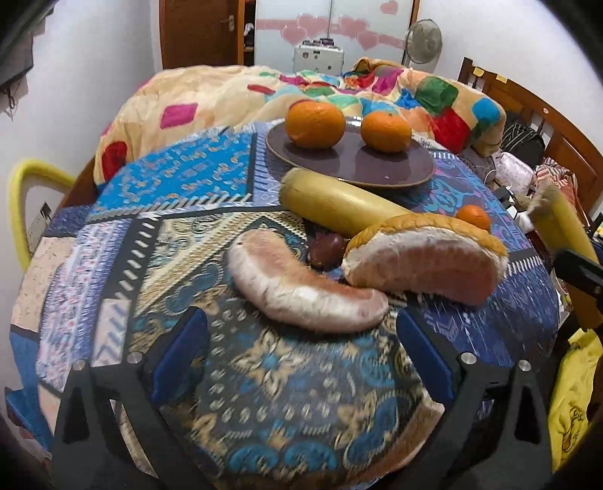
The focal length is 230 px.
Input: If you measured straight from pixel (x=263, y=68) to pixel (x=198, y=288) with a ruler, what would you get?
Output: about 97.2 cm
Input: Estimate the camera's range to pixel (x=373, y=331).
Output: about 12.0 cm
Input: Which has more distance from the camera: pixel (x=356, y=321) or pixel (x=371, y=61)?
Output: pixel (x=371, y=61)
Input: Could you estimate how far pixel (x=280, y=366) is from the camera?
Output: about 10.6 cm
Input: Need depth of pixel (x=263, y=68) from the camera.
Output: about 74.6 cm
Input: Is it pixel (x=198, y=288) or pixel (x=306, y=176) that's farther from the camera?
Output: pixel (x=306, y=176)
